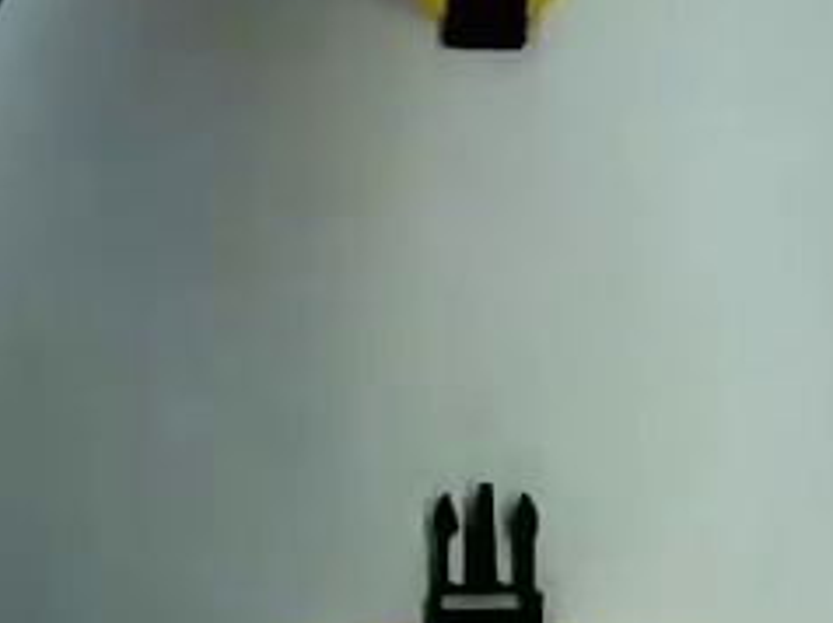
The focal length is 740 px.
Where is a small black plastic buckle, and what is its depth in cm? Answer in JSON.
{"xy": [481, 617], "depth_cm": 13.1}
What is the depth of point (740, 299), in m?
0.152
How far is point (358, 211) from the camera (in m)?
0.157
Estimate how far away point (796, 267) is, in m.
0.155
